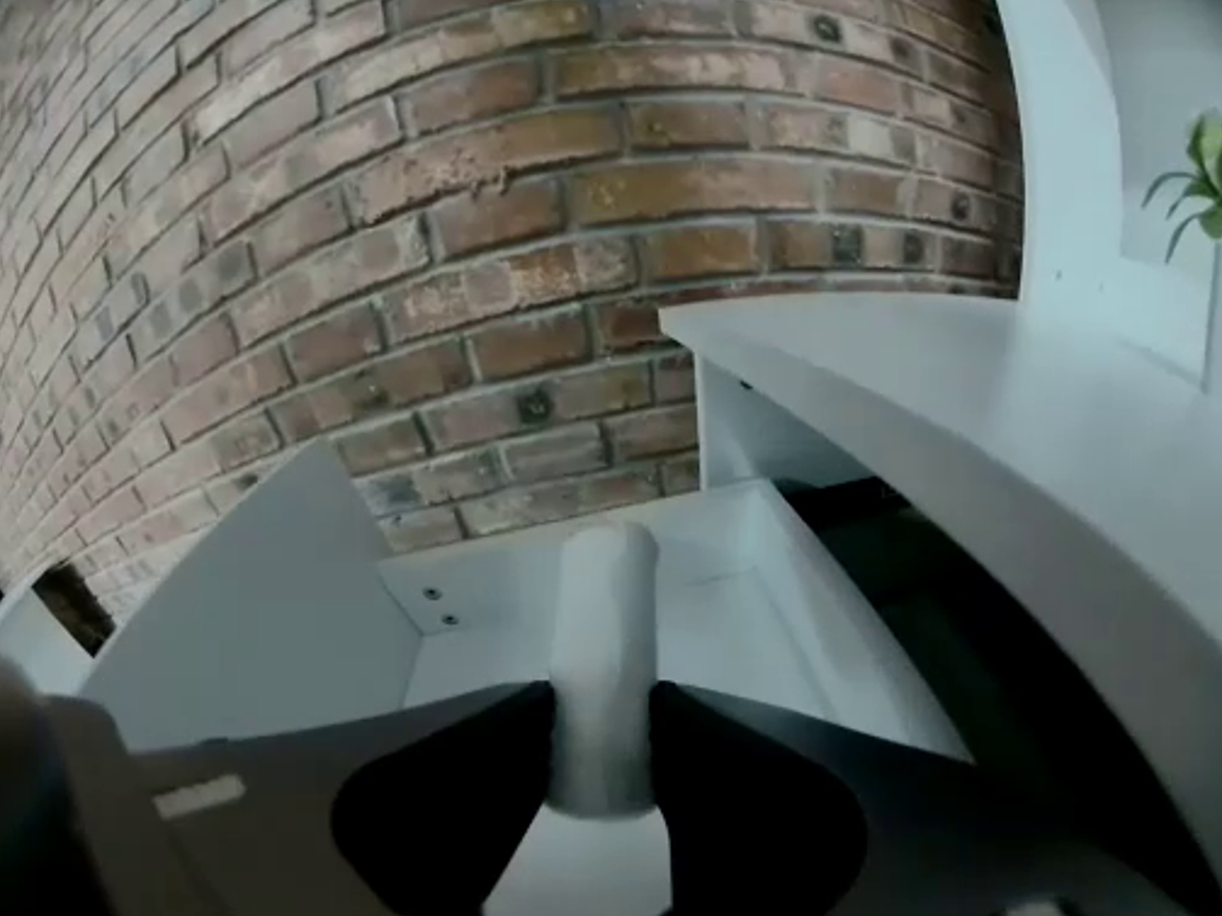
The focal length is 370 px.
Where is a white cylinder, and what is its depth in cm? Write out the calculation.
Position in the image: (608, 632)
Edge pixels: (549, 668), (656, 670)
Size in the image = √((656 - 549)² + (670 - 668)²) = 107 px
True size ≈ 3.0 cm
Distance from the camera = focal length · true size / size in the image = 370 · 3.0 / 107 = 10.4 cm
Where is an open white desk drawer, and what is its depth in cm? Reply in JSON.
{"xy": [781, 618], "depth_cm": 23.4}
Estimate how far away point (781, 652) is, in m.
0.224
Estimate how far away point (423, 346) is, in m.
0.311
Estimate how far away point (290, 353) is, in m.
0.288
